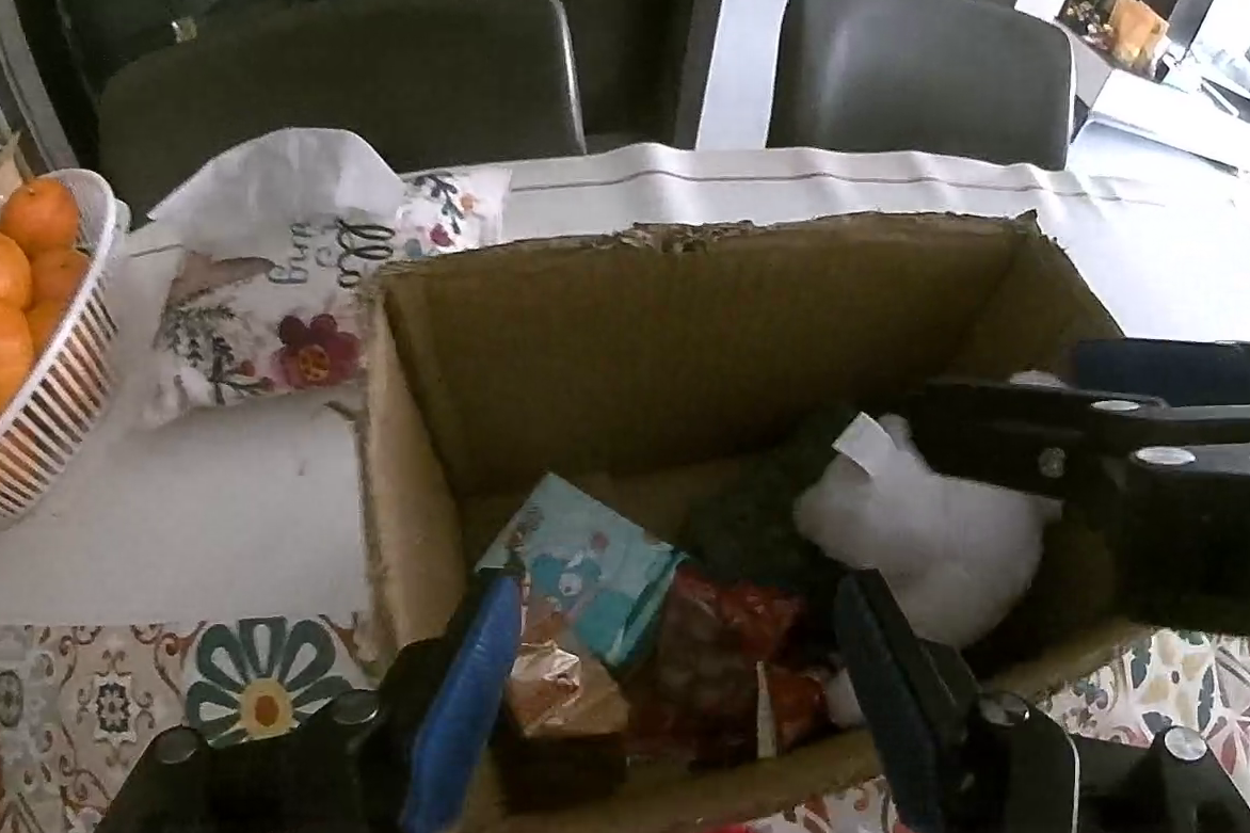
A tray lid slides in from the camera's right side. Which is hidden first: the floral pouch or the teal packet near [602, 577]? the teal packet
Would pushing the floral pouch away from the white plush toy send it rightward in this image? no
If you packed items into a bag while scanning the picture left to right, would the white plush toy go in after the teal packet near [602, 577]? yes
